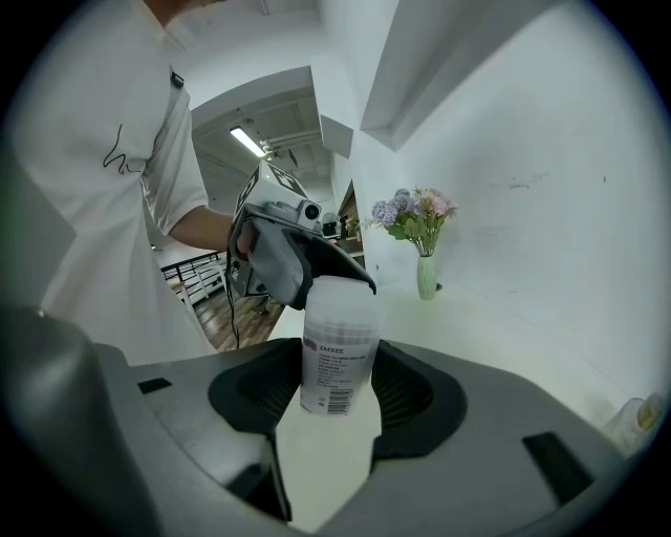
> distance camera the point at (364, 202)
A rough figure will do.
Roughly 0.8 meters
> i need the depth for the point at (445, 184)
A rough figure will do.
Roughly 0.4 meters
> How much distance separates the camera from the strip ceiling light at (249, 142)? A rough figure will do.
Roughly 2.3 meters
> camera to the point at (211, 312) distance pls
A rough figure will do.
Roughly 2.6 meters
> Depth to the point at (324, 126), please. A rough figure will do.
Roughly 0.8 meters
